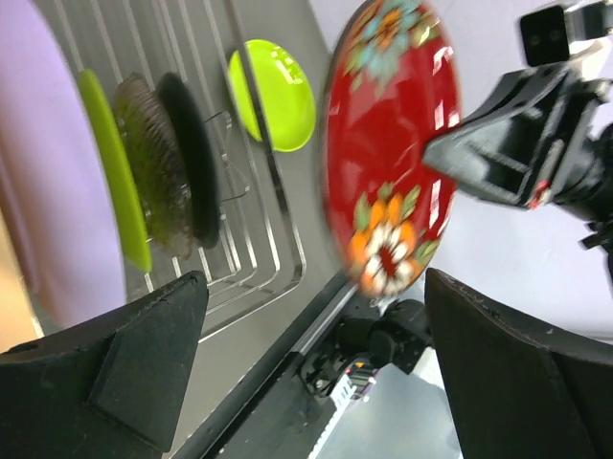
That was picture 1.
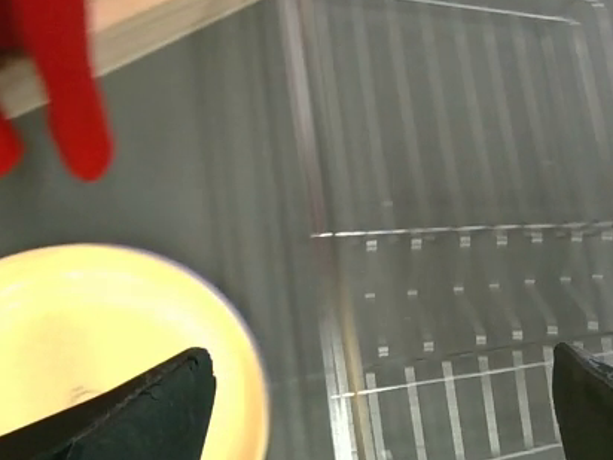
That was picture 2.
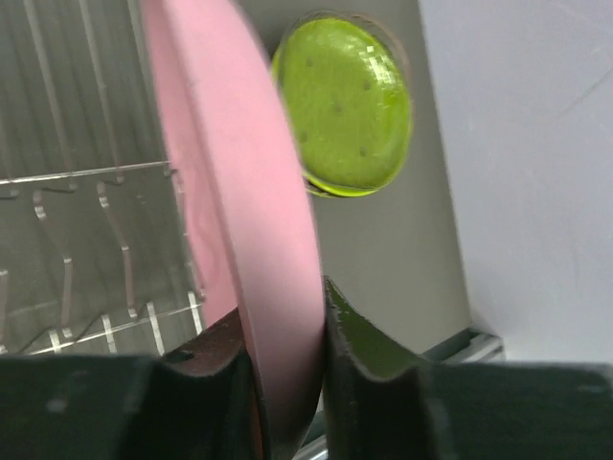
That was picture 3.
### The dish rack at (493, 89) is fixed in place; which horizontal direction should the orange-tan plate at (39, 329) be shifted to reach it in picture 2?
right

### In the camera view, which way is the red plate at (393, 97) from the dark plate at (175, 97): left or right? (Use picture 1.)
right

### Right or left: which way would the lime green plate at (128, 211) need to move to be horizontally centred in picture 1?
right

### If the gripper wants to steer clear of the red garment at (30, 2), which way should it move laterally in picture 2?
right

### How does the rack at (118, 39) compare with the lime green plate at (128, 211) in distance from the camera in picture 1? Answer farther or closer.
farther

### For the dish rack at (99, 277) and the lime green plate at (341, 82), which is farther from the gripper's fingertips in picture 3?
lime green plate

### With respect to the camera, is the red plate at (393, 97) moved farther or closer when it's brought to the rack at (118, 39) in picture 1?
farther

